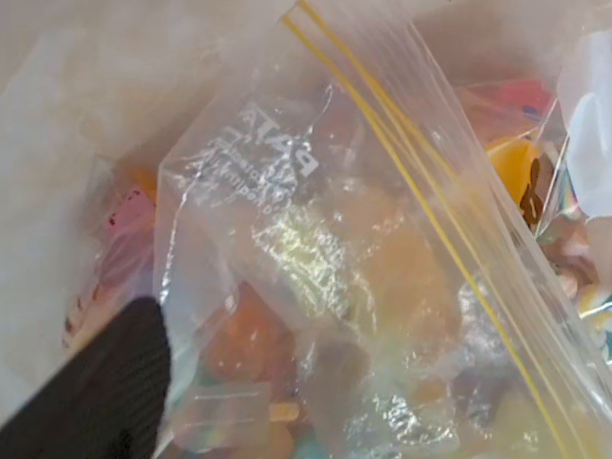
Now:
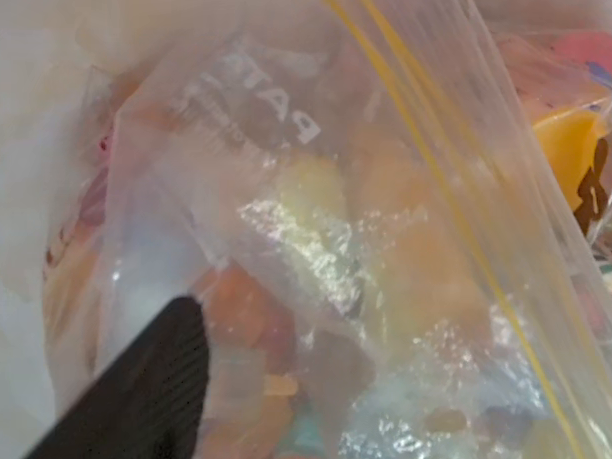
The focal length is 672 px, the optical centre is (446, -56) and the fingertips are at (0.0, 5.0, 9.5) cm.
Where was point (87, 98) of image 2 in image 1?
[92, 183]
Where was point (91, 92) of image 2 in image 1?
[95, 177]
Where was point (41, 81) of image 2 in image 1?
[48, 172]
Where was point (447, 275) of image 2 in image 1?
[425, 268]
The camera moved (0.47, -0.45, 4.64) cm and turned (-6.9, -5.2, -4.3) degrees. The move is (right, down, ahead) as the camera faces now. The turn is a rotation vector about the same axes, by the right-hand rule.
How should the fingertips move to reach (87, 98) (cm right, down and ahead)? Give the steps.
Same point in image 1: (92, 183)
Lens distortion: small
Corrected for the turn = (92, 183) rotated by (6.9, 5.2, 4.3) degrees = (164, 65)
Disparity in x = 164 − 87 = 77 px
Pixels from centre = 164 − 446 = -282 px
Depth = (focal length × move right − pixels from centre × move ahead) ÷ disparity = (672 × 0.47 − (-282) × 4.64) ÷ 77 = (315.84 − (-1308.48)) ÷ 77 = 1624.32 ÷ 77 = 21.1 cm
Right of the camera ≈ -11.2 cm
Down from the camera ≈ 4.6 cm
From the fingertips = (right, down, depth) − fingertips = (-11.2, 4.6, 21.1) − (0.0, 5.0, 9.5) = (-11.2, -0.4, 11.6) cm
If I closed now, would that point be between the fingertips? no
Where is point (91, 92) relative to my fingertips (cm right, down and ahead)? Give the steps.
Same point in image 1: (95, 177)
Lens distortion: small
Corrected for the turn = (95, 177) rotated by (6.9, 5.2, 4.3) degrees = (166, 59)
Disparity in x = 166 − 91 = 75 px
Pixels from centre = 166 − 446 = -280 px
Depth = (focal length × move right − pixels from centre × move ahead) ÷ disparity = (672 × 0.47 − (-280) × 4.64) ÷ 75 = (315.84 − (-1299.2)) ÷ 75 = 1615.04 ÷ 75 = 21.5 cm
Right of the camera ≈ -11.3 cm
Down from the camera ≈ 4.5 cm
From the fingertips = (right, down, depth) − fingertips = (-11.3, 4.5, 21.5) − (0.0, 5.0, 9.5) = (-11.3, -0.5, 12.0) cm
If I closed now, would that point be between the fingertips? no
